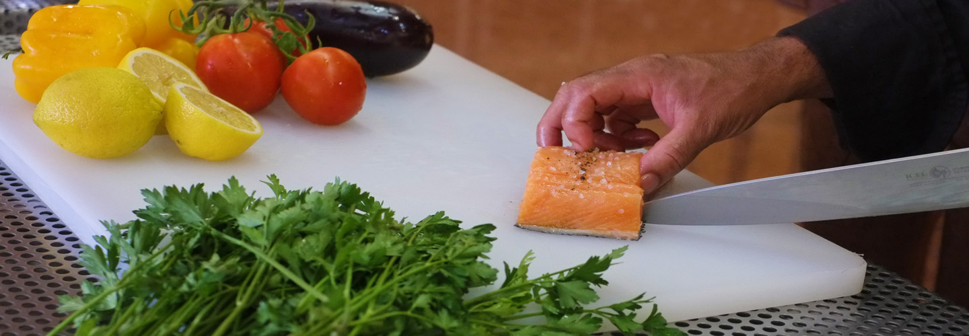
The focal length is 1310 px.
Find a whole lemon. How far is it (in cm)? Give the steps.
Position in the image: (98, 112)
Opposite edges: (34, 110), (161, 114)
Size in the image = sqrt((161 - 34)^2 + (114 - 110)^2) = 127 px
True size: about 8.0 cm
Distance from the camera = focal length * true size / size in the image = 1310 * 8.0 / 127 = 82.5 cm
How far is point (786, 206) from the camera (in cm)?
80.1
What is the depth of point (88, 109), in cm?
81.6
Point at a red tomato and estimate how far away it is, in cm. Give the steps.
Position in the image: (241, 69)
Opposite edges: (198, 52), (278, 83)
Size in the image = sqrt((278 - 198)^2 + (83 - 52)^2) = 86 px
True size: about 6.2 cm
Distance from the camera = focal length * true size / size in the image = 1310 * 6.2 / 86 = 94.4 cm
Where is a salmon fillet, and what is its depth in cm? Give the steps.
Position in the image: (583, 193)
Opposite edges: (525, 191), (642, 195)
Size in the image = sqrt((642 - 525)^2 + (195 - 191)^2) = 117 px
True size: about 7.2 cm
Distance from the camera = focal length * true size / size in the image = 1310 * 7.2 / 117 = 80.6 cm
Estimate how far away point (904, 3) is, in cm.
96.4
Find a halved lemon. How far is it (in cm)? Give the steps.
Position in the image: (207, 124)
Opposite edges: (165, 105), (255, 142)
Size in the image = sqrt((255 - 165)^2 + (142 - 105)^2) = 97 px
True size: about 6.4 cm
Distance from the camera = focal length * true size / size in the image = 1310 * 6.4 / 97 = 86.4 cm
